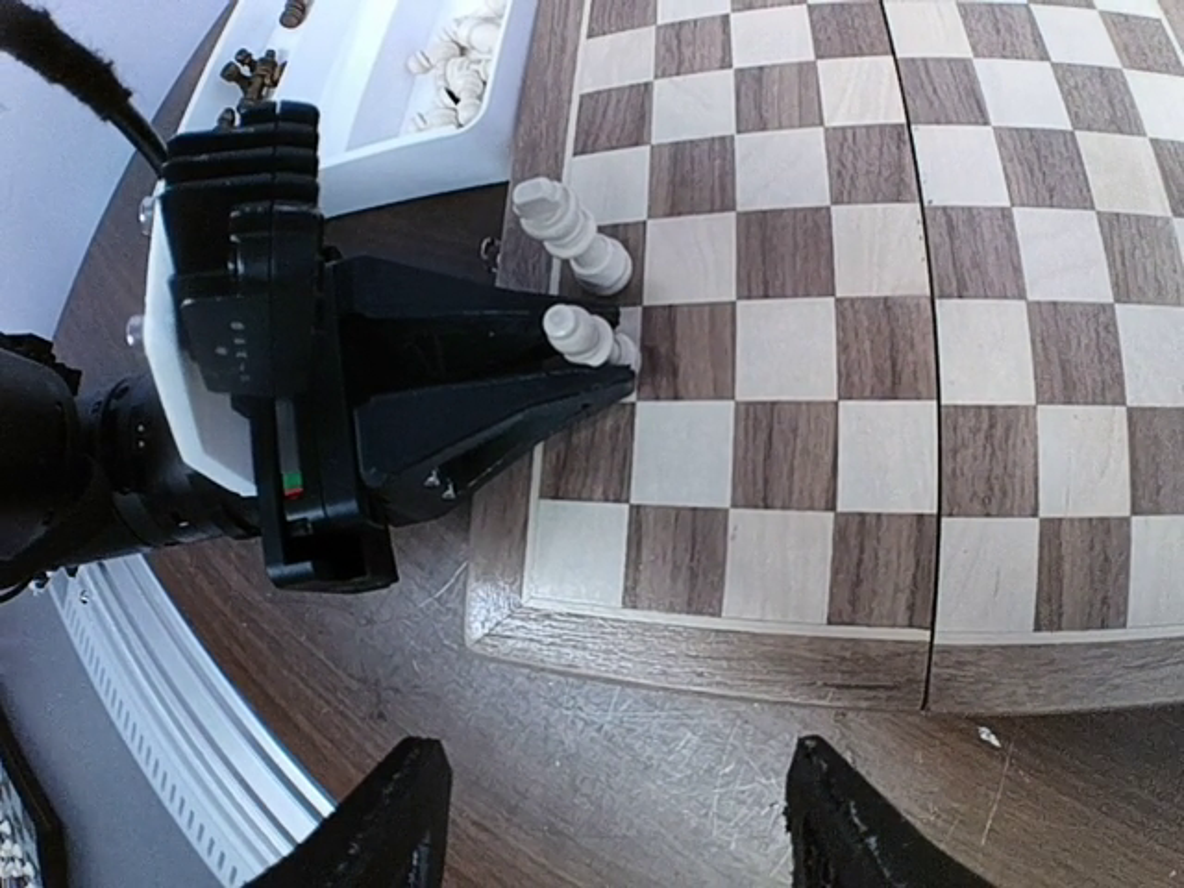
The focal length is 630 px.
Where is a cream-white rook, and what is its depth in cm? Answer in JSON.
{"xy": [548, 211], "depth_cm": 15.3}
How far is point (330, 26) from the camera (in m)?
0.317
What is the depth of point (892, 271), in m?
0.164
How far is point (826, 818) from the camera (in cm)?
7.2
